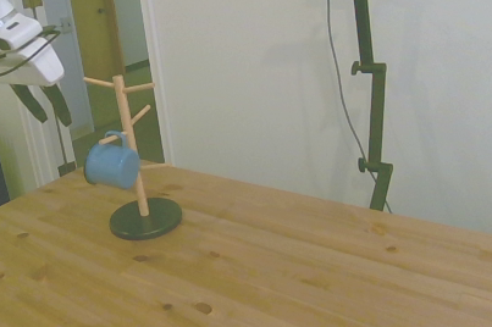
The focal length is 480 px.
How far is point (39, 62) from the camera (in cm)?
77.7
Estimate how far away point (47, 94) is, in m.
0.841
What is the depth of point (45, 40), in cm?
79.0
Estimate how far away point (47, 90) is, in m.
0.835
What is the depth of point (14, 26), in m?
0.781
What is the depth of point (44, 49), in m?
0.784
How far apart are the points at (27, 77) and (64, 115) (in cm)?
9.7
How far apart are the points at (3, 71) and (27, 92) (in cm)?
6.2
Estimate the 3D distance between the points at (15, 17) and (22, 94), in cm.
16.2
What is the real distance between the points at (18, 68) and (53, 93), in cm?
7.0
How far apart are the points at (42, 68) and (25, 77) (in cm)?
7.1
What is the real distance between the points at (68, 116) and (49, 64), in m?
0.133
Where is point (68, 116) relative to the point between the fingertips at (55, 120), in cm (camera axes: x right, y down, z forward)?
3.3, -0.8, -3.0
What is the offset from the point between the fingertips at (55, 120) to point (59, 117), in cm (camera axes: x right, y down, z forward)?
1.9, -0.6, -4.5
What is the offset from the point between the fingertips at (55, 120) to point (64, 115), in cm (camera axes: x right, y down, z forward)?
2.6, -1.1, -4.0
